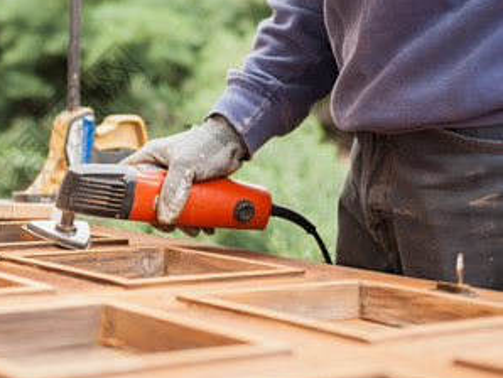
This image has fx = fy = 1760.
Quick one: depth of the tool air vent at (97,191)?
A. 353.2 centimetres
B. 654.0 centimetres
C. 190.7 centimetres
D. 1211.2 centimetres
C. 190.7 centimetres
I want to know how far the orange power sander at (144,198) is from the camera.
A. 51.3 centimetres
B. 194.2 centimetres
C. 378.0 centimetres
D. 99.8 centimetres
B. 194.2 centimetres
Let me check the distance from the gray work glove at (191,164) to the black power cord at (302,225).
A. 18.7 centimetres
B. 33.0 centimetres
A. 18.7 centimetres
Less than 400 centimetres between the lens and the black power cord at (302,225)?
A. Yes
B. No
A. Yes
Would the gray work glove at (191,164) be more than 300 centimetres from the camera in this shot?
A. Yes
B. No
B. No
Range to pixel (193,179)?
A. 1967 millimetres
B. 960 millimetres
A. 1967 millimetres
